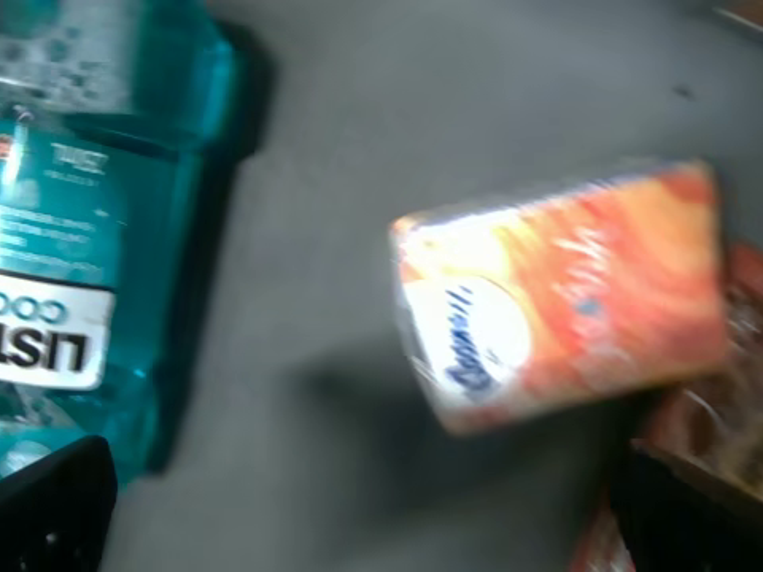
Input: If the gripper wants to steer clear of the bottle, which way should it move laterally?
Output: right
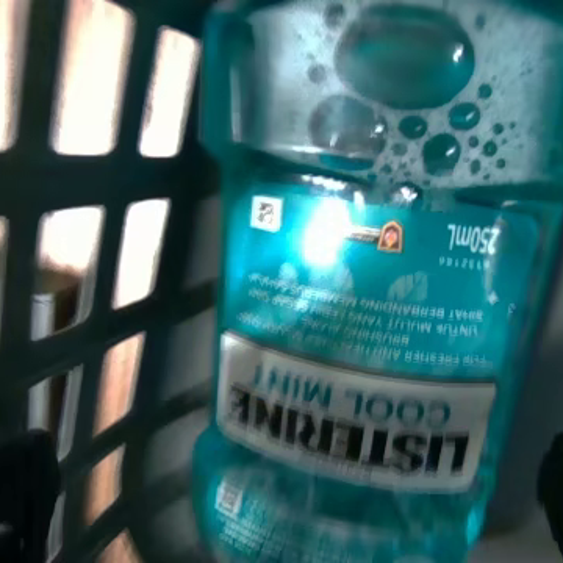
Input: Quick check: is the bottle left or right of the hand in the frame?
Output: right
